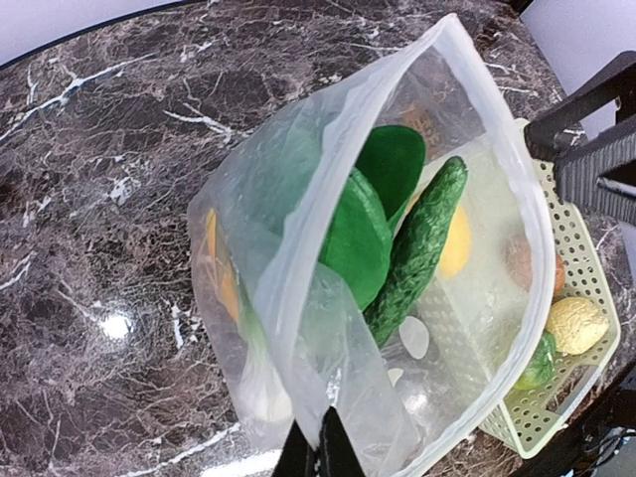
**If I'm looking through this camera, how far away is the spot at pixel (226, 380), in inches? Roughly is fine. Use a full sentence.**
The camera is separated from the spot at pixel (226, 380) by 11in.

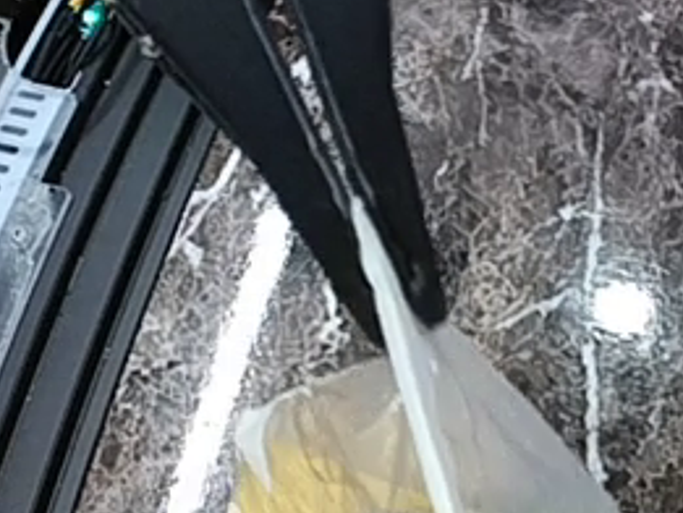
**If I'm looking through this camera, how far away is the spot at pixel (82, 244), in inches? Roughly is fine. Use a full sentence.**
The camera is separated from the spot at pixel (82, 244) by 17in.

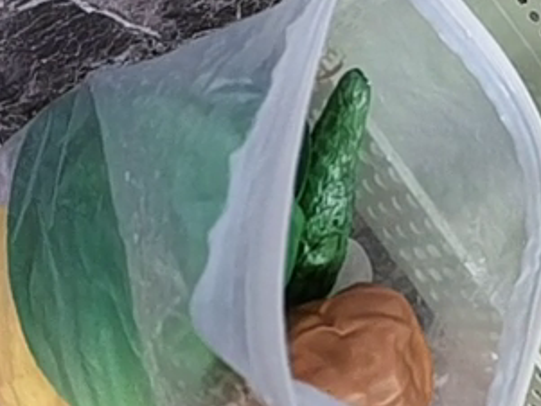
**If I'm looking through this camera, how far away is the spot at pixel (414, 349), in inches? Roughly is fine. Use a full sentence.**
The camera is separated from the spot at pixel (414, 349) by 8in.

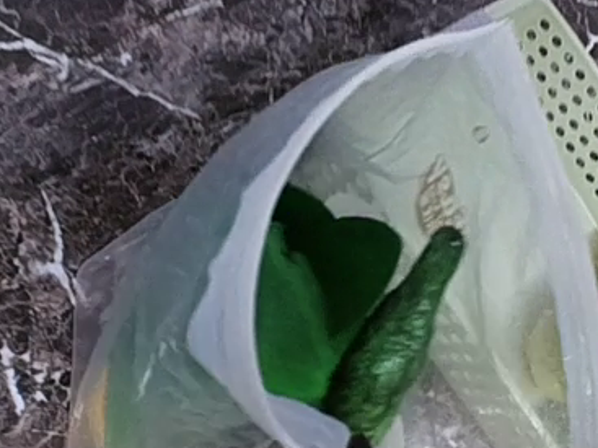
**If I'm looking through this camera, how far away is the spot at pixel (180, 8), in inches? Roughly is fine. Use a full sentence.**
The camera is separated from the spot at pixel (180, 8) by 14in.

